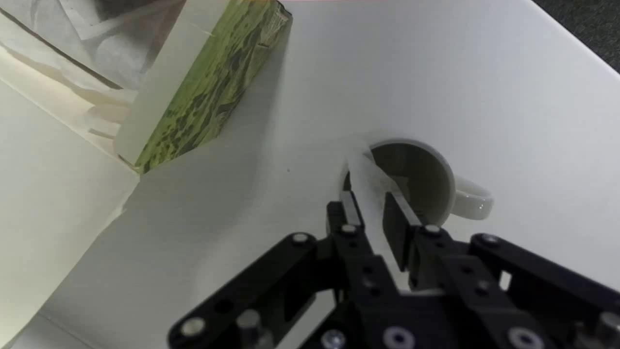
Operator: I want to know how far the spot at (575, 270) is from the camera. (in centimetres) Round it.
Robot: 33 cm.
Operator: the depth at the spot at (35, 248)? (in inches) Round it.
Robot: 8 in.
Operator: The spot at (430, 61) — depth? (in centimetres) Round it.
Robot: 29 cm.
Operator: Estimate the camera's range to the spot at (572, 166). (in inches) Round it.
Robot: 12 in.
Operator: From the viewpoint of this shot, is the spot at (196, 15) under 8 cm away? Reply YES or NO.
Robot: NO.
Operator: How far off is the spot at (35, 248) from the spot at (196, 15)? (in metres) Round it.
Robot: 0.16 m.
